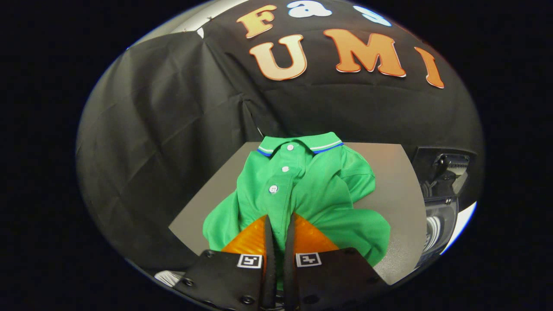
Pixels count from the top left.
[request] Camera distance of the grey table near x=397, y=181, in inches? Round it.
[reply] 7 inches.
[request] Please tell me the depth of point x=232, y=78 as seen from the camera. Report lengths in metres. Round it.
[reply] 0.68 metres.
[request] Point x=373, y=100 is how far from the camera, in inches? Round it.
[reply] 22 inches.
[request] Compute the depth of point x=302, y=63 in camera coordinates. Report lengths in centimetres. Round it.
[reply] 56 centimetres.
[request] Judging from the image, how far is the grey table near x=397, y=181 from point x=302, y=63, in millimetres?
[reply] 726 millimetres.
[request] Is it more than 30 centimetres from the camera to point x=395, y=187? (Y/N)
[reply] N.
